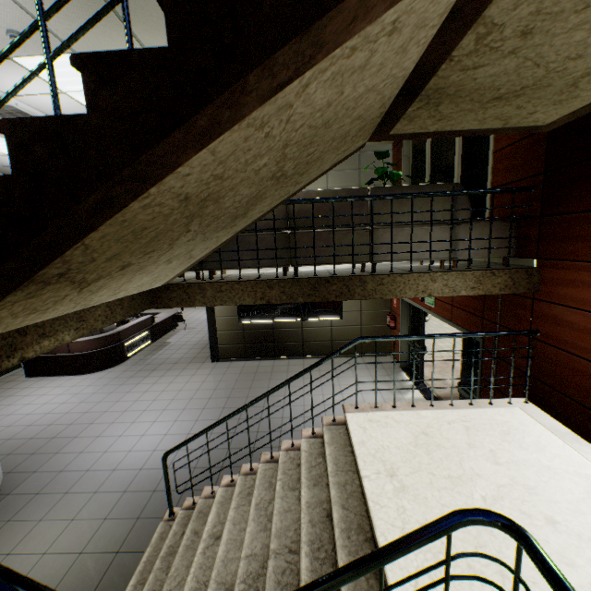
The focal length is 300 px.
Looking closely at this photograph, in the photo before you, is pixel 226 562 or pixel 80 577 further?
pixel 80 577

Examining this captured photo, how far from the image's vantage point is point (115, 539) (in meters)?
4.11

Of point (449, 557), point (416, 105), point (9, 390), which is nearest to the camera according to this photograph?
point (449, 557)

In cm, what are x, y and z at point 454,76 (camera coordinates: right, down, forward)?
(114, -157, 212)

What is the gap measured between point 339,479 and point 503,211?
13.5ft

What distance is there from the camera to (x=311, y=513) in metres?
2.80

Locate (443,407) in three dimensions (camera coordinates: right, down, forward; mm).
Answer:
(1918, 1452, 3824)

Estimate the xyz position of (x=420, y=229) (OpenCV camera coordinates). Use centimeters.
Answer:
(164, -86, 386)

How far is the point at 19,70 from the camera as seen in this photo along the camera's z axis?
4.60m

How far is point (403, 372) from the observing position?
29.0 ft

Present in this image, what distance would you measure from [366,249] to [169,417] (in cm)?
614

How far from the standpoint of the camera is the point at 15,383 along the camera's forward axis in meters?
9.38

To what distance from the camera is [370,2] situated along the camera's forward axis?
3.22ft

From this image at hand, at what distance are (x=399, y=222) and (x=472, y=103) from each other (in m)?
1.42

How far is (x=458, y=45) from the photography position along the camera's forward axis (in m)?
1.79

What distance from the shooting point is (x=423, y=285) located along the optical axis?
143 inches

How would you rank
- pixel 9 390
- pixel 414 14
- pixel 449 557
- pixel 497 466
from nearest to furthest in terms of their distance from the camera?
pixel 414 14
pixel 449 557
pixel 497 466
pixel 9 390

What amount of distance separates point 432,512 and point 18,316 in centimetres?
318

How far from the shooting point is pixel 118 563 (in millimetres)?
3793

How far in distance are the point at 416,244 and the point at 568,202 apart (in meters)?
1.55

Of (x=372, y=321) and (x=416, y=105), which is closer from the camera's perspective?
(x=416, y=105)

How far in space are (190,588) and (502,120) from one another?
18.2 ft

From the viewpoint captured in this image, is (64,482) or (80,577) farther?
(64,482)
